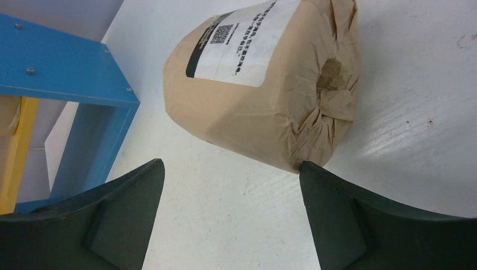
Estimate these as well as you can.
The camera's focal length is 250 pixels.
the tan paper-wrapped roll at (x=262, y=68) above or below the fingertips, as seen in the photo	above
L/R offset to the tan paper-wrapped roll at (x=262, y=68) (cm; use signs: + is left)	-1.6
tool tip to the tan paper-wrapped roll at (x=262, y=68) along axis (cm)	2.1
